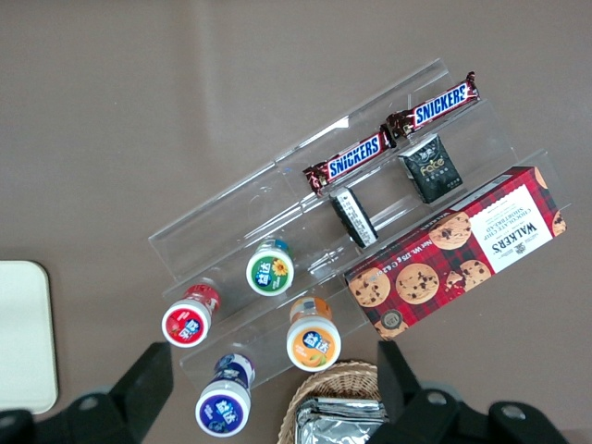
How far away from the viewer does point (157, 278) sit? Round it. Point (157, 278) is at a depth of 59 cm.
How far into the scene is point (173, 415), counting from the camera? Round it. From where the picture was taken, point (173, 415) is about 62 cm away.
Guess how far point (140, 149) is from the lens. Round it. Along the camera's viewing axis, point (140, 149) is 57 cm out.
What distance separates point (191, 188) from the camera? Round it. The camera is separated from point (191, 188) by 58 cm.
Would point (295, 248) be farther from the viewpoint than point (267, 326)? yep
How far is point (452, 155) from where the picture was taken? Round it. Measured from the camera, point (452, 155) is 57 cm away.
